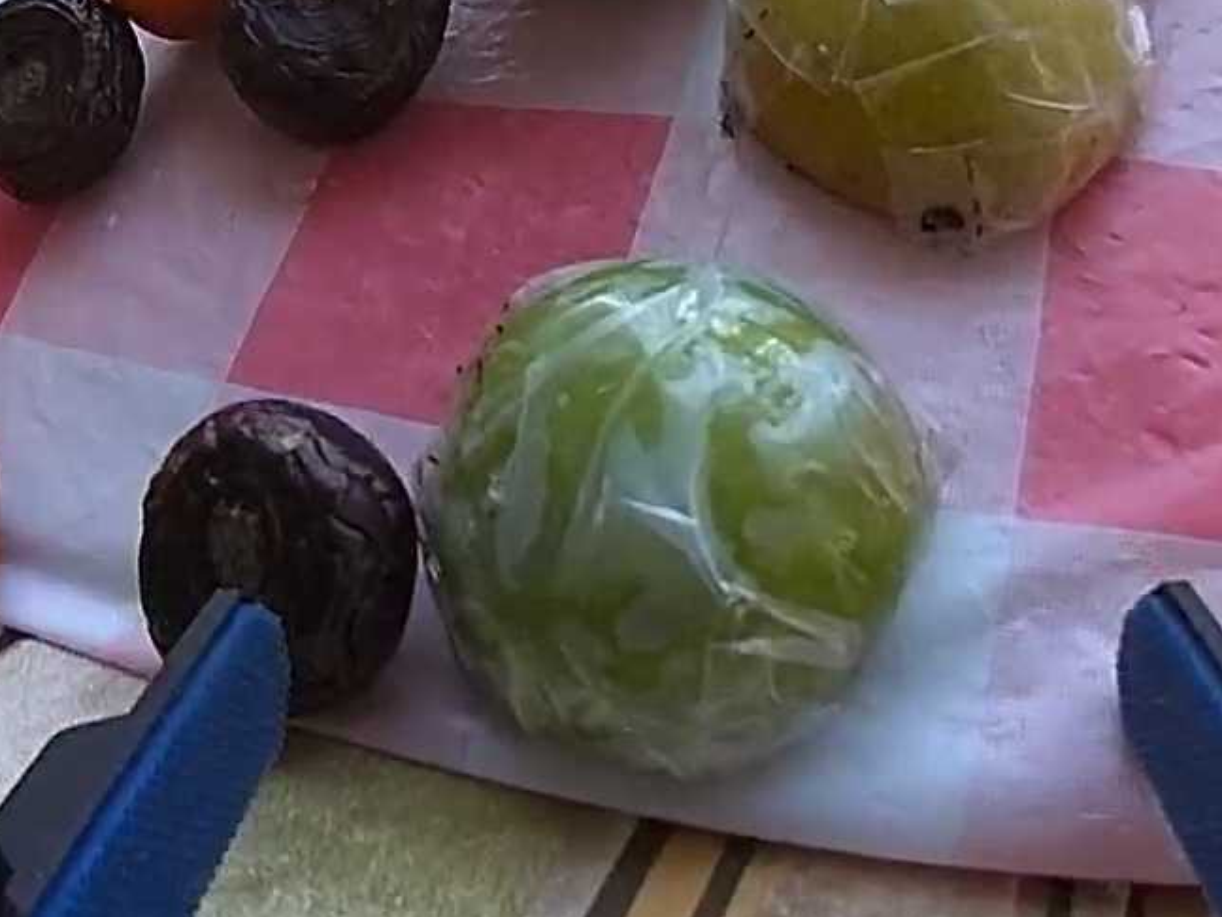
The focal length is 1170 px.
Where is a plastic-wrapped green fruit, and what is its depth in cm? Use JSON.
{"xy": [674, 499], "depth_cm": 10.7}
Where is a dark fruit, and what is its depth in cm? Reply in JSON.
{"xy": [276, 506], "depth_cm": 12.1}
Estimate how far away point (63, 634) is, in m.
0.143
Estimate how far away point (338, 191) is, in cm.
18.1
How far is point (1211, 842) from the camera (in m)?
0.086
